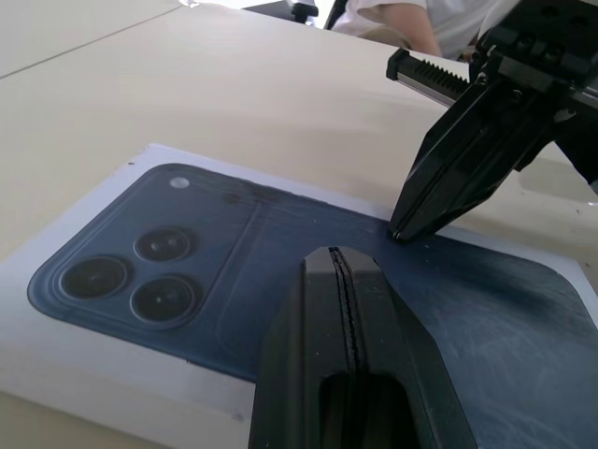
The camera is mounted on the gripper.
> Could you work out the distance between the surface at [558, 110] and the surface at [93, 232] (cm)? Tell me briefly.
distance from the surface at [558, 110] to the surface at [93, 232] is roughly 16.4 centimetres
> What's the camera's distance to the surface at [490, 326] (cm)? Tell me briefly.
The camera sees the surface at [490, 326] at a depth of 11.3 centimetres.
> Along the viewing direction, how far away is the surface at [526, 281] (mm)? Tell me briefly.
Relative to the camera, the surface at [526, 281] sits at a depth of 135 millimetres.
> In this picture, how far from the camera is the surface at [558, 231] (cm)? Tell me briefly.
Measured from the camera, the surface at [558, 231] is 18.9 centimetres away.
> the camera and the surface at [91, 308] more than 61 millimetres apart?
yep
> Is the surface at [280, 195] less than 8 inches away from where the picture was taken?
yep
